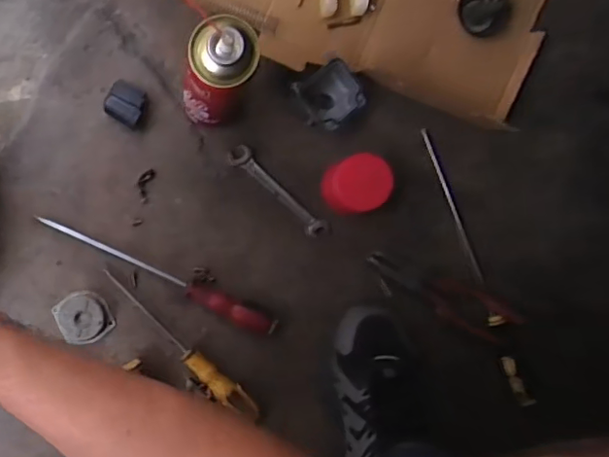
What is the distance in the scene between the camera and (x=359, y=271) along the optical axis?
0.72m

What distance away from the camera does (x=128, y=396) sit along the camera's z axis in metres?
0.32

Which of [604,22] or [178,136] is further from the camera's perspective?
[604,22]

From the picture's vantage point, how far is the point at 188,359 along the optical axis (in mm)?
629

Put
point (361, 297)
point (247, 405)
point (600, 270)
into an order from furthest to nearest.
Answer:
point (600, 270)
point (361, 297)
point (247, 405)

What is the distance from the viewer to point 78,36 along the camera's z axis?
63.0cm

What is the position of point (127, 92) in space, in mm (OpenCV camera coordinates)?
(-205, -158, 630)

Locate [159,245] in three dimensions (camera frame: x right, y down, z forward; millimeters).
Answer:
(-175, 20, 652)

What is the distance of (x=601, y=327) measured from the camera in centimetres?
85.7

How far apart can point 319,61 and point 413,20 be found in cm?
19.9

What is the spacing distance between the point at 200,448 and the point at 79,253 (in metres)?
0.39

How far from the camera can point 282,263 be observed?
2.275ft

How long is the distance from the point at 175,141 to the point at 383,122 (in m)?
0.25

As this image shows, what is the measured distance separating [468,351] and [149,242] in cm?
41.6

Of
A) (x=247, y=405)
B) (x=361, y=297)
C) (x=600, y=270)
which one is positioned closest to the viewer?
(x=247, y=405)

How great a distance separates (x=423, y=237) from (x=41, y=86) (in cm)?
50.8

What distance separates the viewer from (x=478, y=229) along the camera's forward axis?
29.99 inches

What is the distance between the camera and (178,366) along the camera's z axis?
629 millimetres

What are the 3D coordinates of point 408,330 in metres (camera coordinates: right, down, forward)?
(0.121, 0.126, 0.714)

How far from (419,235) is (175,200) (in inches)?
12.27

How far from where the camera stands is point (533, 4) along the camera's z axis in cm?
78.8

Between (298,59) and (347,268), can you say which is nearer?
(298,59)

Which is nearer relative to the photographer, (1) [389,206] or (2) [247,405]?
(2) [247,405]
